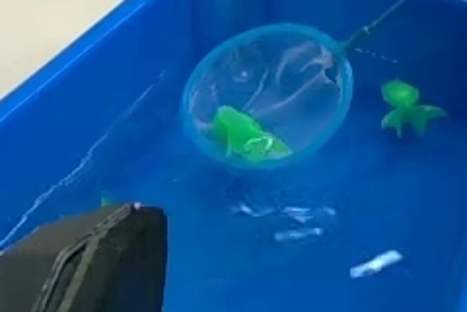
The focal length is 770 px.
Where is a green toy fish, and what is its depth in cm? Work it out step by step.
Position in the image: (413, 116)
Endpoints: (381, 93), (425, 129)
Size in pixels = √((425 - 381)² + (129 - 93)²) = 57 px
Real size ≈ 2.9 cm
Depth = focal length × real size / size in pixels = 770 × 2.9 / 57 = 39.2 cm
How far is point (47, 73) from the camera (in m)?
0.290
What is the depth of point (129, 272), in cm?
7.8
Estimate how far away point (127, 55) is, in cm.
32.9
